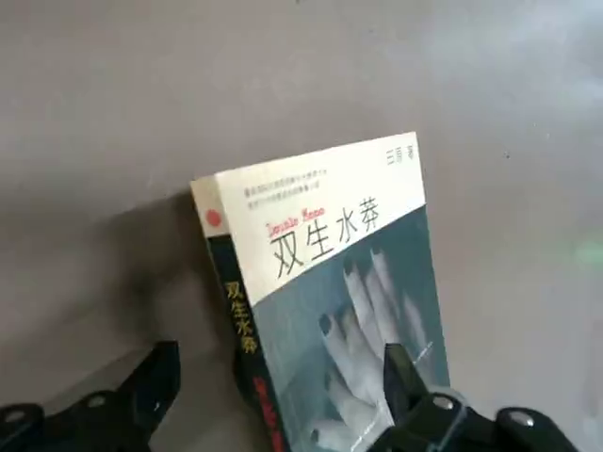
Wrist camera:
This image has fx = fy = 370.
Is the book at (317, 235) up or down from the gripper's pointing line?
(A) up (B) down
(A)
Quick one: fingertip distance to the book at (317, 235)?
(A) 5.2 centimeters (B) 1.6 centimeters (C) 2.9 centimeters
(A)
